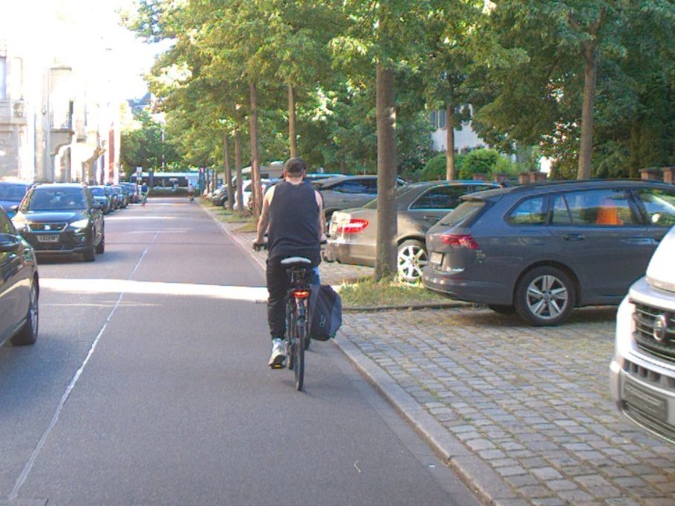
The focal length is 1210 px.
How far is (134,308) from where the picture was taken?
1524 centimetres

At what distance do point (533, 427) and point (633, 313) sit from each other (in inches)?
58.6

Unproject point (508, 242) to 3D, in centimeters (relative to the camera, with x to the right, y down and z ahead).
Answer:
(179, -12, 1295)

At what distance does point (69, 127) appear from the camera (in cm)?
7825

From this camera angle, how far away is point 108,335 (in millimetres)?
12338

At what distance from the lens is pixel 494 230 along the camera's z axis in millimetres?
13016

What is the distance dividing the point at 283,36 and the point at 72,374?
54.5 feet

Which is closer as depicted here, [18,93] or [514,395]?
[514,395]

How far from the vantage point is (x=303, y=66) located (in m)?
25.6

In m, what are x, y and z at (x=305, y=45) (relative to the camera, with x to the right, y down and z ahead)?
(-0.67, -4.23, 25.61)

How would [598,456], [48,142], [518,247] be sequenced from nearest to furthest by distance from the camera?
[598,456] < [518,247] < [48,142]

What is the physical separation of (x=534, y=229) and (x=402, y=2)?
123 inches

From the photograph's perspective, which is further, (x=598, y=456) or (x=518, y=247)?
(x=518, y=247)

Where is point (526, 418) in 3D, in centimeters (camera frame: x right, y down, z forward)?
(120, 101, 800)

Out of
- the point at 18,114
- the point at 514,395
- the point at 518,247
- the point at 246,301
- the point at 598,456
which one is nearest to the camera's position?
the point at 598,456

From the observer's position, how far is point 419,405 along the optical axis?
28.3ft

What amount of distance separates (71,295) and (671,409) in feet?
40.4

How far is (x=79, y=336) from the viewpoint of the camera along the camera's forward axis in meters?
12.2

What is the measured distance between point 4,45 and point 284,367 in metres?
50.9

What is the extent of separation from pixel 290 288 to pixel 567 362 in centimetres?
246

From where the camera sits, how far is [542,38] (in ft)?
83.1

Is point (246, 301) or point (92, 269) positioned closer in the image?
point (246, 301)

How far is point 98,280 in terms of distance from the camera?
19.5m
